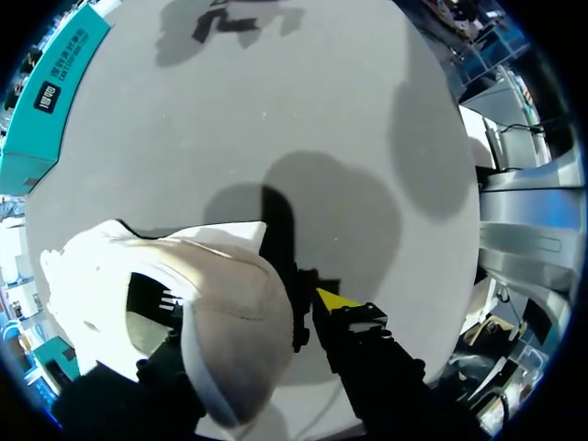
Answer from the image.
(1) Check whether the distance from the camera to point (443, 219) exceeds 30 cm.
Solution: No
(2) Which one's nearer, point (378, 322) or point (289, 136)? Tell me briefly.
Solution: Of point (378, 322) and point (289, 136), the shallower in depth is point (378, 322).
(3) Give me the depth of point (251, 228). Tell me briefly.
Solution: Point (251, 228) sits 14.4 cm from the camera.
